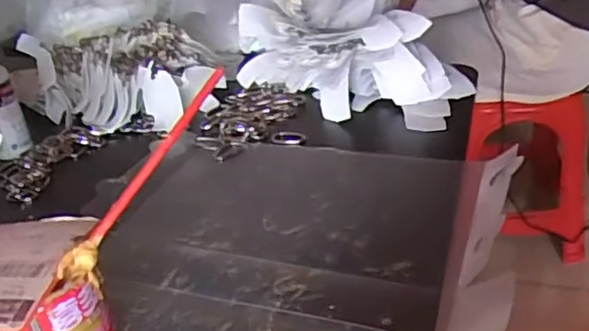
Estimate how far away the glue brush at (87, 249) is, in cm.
37.6
